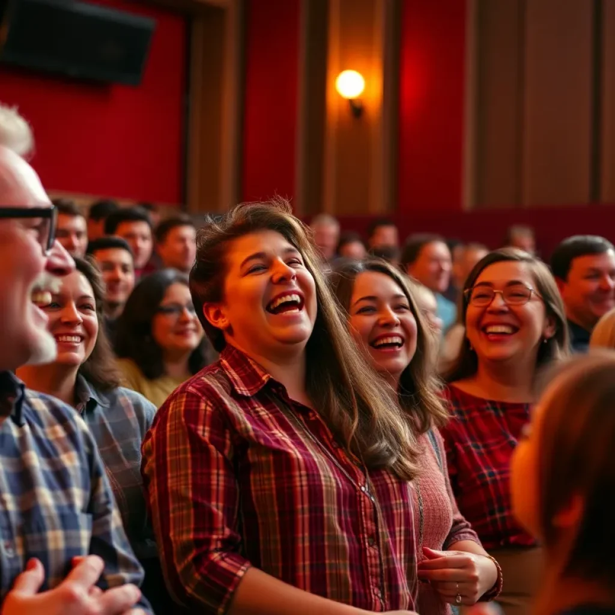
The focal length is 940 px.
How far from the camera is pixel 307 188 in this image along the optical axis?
26.9 feet

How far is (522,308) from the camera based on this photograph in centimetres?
258

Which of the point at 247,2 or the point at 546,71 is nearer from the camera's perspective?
the point at 546,71

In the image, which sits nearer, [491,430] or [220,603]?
[220,603]

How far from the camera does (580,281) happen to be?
3.40 meters

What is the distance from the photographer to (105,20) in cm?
777

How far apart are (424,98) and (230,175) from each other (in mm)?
2060

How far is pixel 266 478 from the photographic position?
166cm

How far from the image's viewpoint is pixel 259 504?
5.46ft

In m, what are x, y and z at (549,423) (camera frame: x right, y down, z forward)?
(0.29, 0.14, 1.14)

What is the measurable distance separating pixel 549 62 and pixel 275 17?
8.71 ft

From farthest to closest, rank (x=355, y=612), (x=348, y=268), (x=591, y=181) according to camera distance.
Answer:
(x=591, y=181)
(x=348, y=268)
(x=355, y=612)

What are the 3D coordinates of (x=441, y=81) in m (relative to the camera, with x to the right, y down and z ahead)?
(1.04, -1.75, 7.29)

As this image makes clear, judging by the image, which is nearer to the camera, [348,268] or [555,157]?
[348,268]

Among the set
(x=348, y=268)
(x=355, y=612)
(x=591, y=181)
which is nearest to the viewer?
(x=355, y=612)

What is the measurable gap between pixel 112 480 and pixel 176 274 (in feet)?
5.19

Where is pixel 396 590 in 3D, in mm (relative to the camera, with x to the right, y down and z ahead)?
(161, 513, 1715)

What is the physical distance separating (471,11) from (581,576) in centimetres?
656

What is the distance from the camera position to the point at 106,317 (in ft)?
11.7

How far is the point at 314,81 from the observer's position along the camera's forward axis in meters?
8.13

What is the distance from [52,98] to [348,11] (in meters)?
2.55

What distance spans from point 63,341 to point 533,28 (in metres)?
5.56

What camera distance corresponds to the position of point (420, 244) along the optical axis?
5051mm
